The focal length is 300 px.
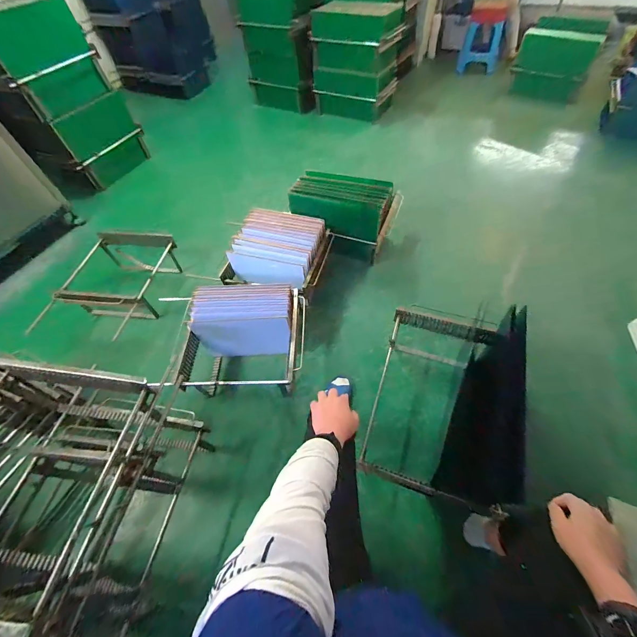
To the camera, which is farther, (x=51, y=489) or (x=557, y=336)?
(x=557, y=336)

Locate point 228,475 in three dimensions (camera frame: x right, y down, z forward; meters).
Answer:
(-0.345, 0.600, 1.165)

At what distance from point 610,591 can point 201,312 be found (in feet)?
4.438

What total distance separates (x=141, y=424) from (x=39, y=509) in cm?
47.3

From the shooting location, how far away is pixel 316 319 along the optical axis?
150.5 cm

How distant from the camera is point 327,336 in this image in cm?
152.9

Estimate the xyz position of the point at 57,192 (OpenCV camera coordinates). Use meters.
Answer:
(-1.854, -0.898, 2.148)

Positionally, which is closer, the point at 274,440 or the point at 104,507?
the point at 104,507

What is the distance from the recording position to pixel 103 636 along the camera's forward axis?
0.733 m

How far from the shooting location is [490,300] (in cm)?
231.8

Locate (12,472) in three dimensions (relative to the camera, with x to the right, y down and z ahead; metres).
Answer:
(-1.060, 0.531, 1.066)

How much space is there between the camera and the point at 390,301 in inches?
98.52

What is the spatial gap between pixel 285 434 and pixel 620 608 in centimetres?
103.7

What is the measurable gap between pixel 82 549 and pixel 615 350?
2.342 metres

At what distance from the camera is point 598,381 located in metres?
1.664

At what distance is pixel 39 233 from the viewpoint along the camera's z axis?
2.149 m

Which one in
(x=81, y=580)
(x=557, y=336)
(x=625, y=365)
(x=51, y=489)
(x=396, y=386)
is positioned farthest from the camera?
(x=557, y=336)

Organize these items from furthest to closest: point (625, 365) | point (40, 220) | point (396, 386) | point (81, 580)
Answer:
point (40, 220) → point (625, 365) → point (396, 386) → point (81, 580)

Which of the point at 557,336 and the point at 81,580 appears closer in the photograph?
the point at 81,580

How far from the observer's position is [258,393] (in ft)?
4.269

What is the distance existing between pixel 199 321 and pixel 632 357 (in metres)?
2.155

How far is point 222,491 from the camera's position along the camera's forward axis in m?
1.131

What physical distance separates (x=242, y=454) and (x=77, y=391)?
64.2 cm
